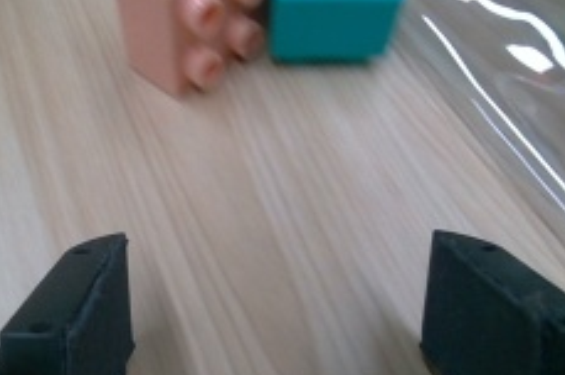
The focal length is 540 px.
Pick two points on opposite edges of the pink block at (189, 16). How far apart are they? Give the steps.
Real size: about 3.5 cm
Opposite edges: (122, 16), (260, 16)
Apparent size = 260 - 122 = 138 px
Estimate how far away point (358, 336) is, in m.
0.11
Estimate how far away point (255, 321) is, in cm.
11.1
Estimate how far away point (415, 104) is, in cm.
14.2
